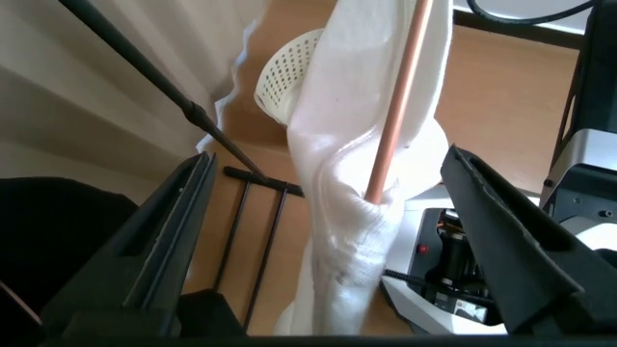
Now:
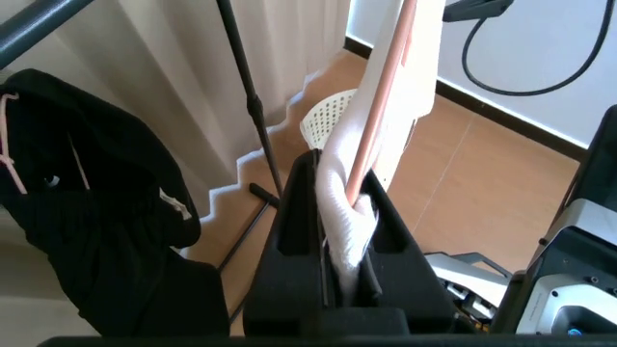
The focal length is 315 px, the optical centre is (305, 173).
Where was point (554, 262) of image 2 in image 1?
[566, 205]
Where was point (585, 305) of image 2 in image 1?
[606, 245]
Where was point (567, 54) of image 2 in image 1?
out of view
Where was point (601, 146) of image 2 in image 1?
[593, 57]
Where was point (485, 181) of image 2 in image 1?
[457, 91]
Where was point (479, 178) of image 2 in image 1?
[451, 90]
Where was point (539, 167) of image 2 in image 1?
[507, 59]
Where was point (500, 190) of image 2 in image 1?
[474, 95]
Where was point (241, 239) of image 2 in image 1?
[234, 226]
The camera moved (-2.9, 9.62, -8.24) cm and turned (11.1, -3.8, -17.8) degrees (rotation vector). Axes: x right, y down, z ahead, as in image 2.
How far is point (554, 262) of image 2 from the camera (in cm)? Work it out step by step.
Match in image 1: (566, 205)
Lens distortion: small
With the camera's turn undone = (566, 205) rotated by (-11.1, 3.8, 17.8) degrees = (587, 366)
Parallax in y = 366 - 262 = 104 px
Pixels from centre = 366 - 173 = 193 px
Depth = (focal length * move down - pixels from centre * move ahead) / parallax = (315 * 9.62 - 193 * (-8.24)) / 104 = (3030.3 - (-1590.32)) / 104 = 4620.62 / 104 = 44.4 cm
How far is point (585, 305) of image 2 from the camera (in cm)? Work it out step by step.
Match in image 1: (606, 245)
Lens distortion: small
With the camera's turn undone = (606, 245) rotated by (-11.1, 3.8, 17.8) degrees = (629, 432)
Parallax in y = 432 - 305 = 127 px
Pixels from centre = 432 - 173 = 259 px
Depth = (focal length * move down - pixels from centre * move ahead) / parallax = (315 * 9.62 - 259 * (-8.24)) / 127 = (3030.3 - (-2134.16)) / 127 = 5164.46 / 127 = 40.7 cm
